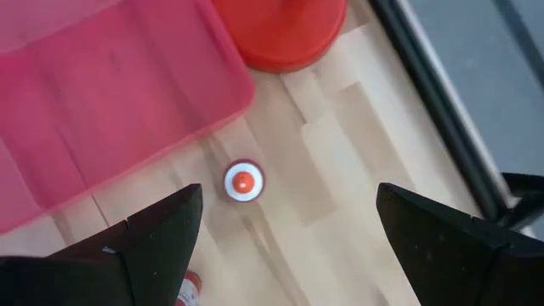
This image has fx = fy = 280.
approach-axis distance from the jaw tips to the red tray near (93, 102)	18.6 centimeters
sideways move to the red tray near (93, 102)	left 19.2 centimeters
